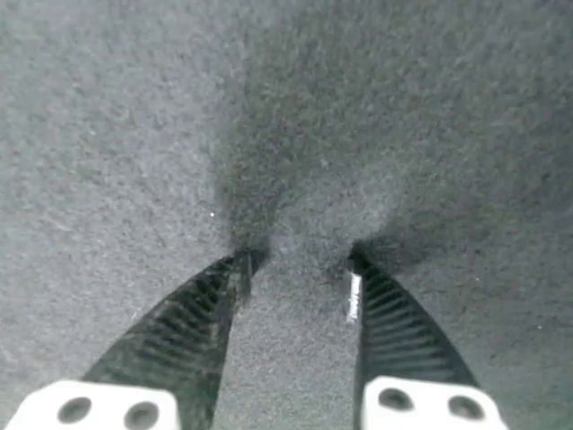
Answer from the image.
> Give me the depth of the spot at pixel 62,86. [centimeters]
13.0 centimeters
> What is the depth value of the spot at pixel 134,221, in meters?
0.158 meters
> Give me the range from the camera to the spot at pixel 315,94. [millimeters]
126 millimeters
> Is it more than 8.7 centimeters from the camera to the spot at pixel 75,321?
yes
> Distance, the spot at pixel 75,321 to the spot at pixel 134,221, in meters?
0.070 meters
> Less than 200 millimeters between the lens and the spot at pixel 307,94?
yes
